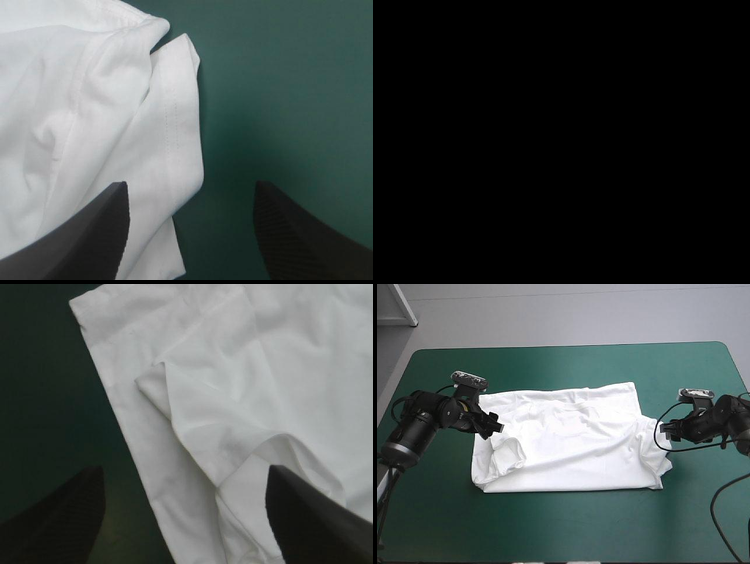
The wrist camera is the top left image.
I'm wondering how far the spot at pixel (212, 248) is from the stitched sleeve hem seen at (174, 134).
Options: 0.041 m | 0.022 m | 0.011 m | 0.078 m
0.078 m
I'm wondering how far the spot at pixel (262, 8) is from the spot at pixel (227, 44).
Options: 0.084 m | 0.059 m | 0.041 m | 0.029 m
0.029 m
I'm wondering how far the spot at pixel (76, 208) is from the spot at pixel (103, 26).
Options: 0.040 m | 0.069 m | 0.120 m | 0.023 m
0.120 m
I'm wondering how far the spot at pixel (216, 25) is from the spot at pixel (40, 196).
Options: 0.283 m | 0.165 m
0.165 m
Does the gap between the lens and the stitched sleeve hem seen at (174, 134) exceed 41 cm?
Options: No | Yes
No
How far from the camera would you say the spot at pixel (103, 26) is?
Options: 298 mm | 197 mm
197 mm
